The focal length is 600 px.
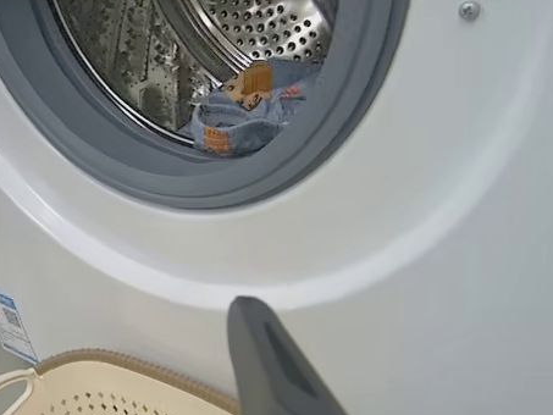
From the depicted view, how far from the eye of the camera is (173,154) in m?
0.473

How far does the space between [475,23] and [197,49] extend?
413 millimetres

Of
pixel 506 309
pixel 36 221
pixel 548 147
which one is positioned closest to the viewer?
pixel 548 147

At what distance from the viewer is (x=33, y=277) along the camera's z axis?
1.860ft

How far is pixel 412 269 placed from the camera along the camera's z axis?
0.368m

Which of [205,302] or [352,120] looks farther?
[205,302]

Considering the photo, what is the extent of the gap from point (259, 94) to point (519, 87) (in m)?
0.277

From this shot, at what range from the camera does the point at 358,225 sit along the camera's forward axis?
1.271 feet

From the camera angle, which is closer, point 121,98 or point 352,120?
point 352,120

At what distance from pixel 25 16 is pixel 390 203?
321 millimetres

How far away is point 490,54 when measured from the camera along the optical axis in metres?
0.308

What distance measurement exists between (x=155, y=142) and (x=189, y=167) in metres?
0.064

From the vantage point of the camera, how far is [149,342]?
1.739 ft

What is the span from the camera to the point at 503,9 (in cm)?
29.7

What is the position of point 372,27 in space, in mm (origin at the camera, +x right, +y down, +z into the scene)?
(45, -89, 322)

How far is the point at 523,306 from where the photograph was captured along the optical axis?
351 mm

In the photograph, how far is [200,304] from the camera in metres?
0.468

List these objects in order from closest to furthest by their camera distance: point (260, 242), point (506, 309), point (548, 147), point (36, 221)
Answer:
point (548, 147) < point (506, 309) < point (260, 242) < point (36, 221)

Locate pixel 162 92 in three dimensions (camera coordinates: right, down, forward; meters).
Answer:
(-0.112, -0.118, 0.602)

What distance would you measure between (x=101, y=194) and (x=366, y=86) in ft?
0.788

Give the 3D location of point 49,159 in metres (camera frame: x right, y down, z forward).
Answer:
(-0.191, -0.043, 0.489)

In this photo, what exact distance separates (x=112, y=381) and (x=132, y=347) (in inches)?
1.54
